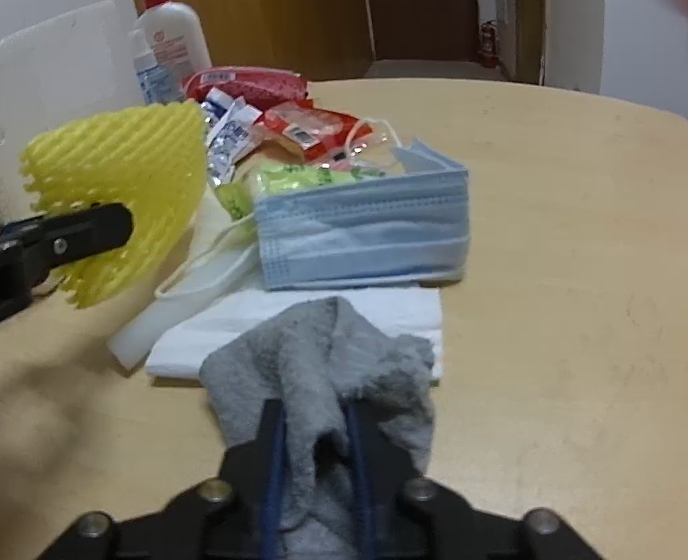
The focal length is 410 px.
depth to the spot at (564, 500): 4.0in
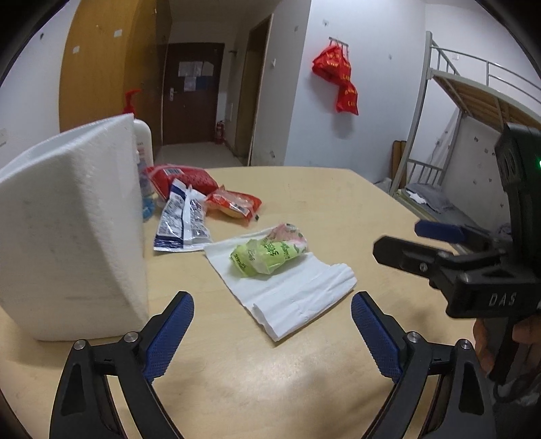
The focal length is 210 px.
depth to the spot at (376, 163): 79.5in
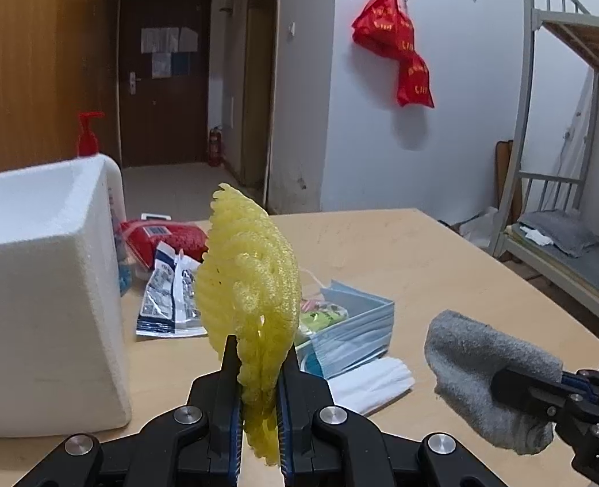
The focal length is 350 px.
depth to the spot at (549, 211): 62.4in
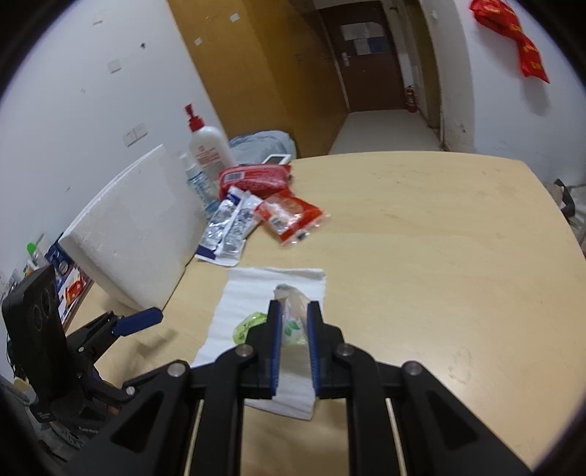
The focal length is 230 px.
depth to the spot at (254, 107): 55.9in
